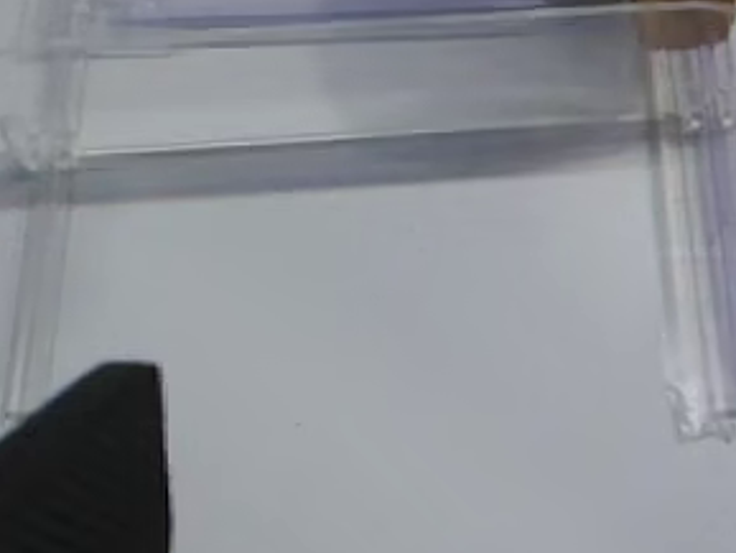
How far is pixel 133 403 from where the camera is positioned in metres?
0.112

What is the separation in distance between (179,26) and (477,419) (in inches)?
5.27

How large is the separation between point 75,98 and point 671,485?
7.09 inches

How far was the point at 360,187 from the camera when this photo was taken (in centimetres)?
31.6

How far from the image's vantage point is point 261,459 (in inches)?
11.61

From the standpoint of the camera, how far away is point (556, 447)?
0.288 meters

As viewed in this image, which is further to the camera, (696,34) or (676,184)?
(676,184)

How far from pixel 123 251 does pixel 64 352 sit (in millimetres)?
28

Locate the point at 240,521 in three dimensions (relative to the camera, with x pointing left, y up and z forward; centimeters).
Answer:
(2.8, -5.4, 29.1)

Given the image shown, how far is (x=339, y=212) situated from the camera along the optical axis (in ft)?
1.031

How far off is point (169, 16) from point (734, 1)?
0.153 metres

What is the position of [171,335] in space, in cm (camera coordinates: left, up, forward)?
(4.7, -1.4, 30.9)

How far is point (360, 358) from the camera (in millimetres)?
301

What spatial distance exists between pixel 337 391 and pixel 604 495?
66 mm

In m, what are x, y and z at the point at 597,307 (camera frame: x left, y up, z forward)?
(-0.055, -0.008, 0.298)

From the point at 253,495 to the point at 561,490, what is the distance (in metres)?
0.070

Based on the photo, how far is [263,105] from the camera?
32.7 centimetres

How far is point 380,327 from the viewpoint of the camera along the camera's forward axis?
30.3 cm

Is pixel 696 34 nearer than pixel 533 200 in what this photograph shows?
Yes

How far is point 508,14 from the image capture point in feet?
1.074
